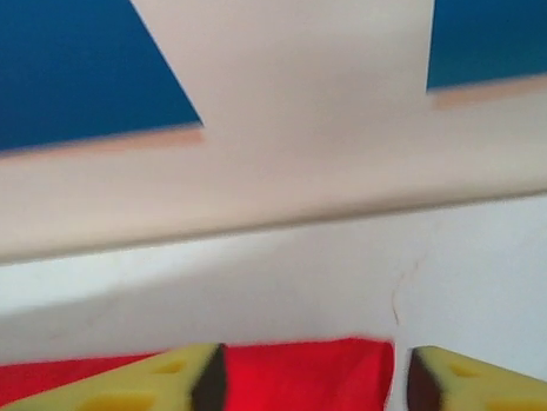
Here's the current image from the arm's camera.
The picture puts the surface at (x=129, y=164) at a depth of 29 cm.
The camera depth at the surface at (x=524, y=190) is 33 cm.
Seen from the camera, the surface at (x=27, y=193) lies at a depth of 32 cm.
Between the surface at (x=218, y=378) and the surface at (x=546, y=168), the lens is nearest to the surface at (x=218, y=378).
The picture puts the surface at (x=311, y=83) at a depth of 23 cm.
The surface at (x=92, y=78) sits 23 cm from the camera.
